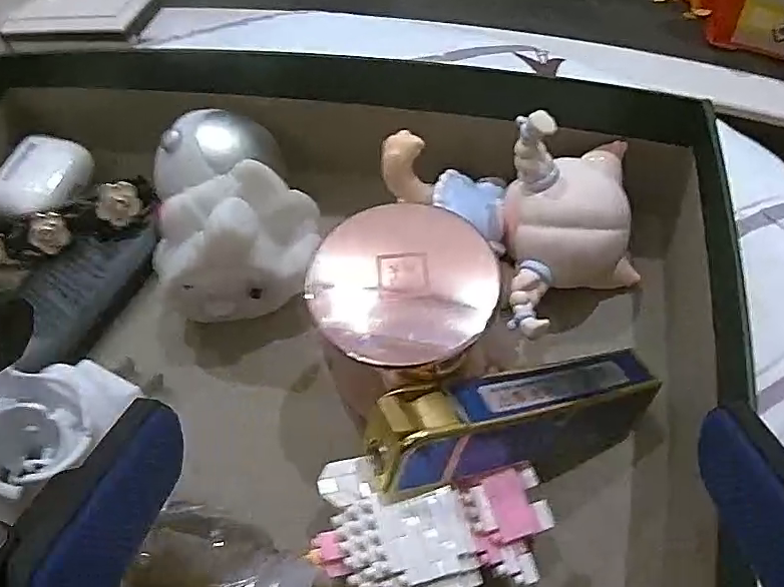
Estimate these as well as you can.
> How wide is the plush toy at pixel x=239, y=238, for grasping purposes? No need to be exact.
5 cm
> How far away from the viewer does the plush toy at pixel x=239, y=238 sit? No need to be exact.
16 cm
